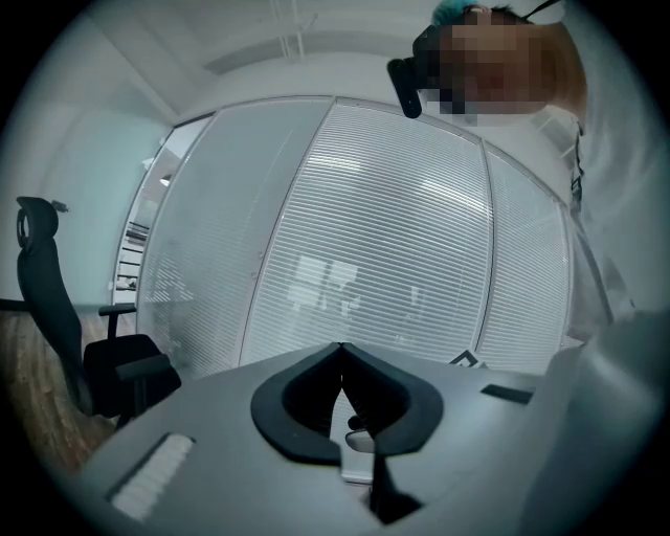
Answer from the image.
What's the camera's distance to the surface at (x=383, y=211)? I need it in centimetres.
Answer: The camera is 69.7 centimetres from the surface at (x=383, y=211).
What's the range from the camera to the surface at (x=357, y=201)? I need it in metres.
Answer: About 0.711 metres from the camera.
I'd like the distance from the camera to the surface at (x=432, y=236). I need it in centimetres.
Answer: It's 66.7 centimetres away.
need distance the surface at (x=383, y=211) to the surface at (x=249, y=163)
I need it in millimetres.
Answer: roughly 832 millimetres
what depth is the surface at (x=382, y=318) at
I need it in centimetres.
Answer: Maybe 63.9 centimetres.
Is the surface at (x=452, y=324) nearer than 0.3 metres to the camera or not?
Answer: No
